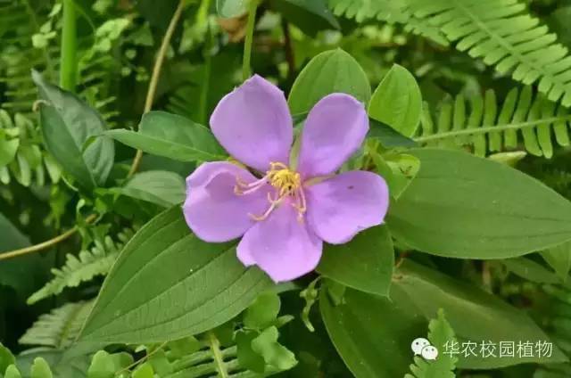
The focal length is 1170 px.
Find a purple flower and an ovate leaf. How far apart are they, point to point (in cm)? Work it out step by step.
Purple flower: pixel (282, 186), depth ≈ 34.2 cm
Ovate leaf: pixel (171, 285), depth ≈ 33.7 cm
Difference across the image ≈ 4.3 cm
Depth difference = 34.2 - 33.7 = 0.5 cm
Total distance = √(difference across the image² + depth difference²) = √(4.3² + 0.5²) = 4.3 cm
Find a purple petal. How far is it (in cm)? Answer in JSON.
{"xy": [254, 124], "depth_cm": 33.3}
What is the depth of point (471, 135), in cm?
41.1
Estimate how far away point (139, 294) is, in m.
0.335
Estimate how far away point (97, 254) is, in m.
0.411
